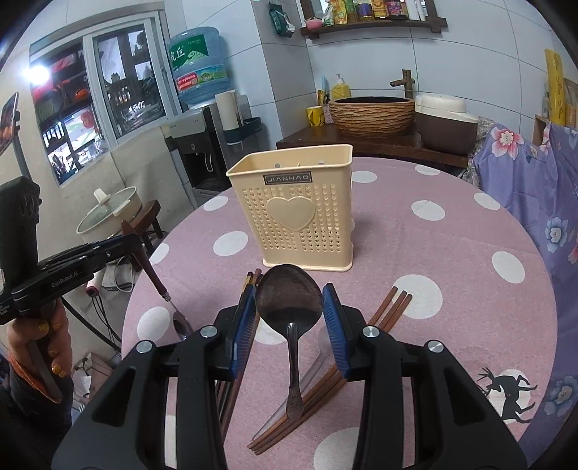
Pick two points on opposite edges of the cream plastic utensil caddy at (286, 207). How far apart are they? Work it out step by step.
Physical span ≈ 13.1 cm
Endpoints: (242, 208), (350, 207)
Span in the image = √((350 - 242)² + (208 - 207)²) = 108 px
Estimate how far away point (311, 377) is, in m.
0.192
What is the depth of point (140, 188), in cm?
91.3
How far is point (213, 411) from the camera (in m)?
0.047
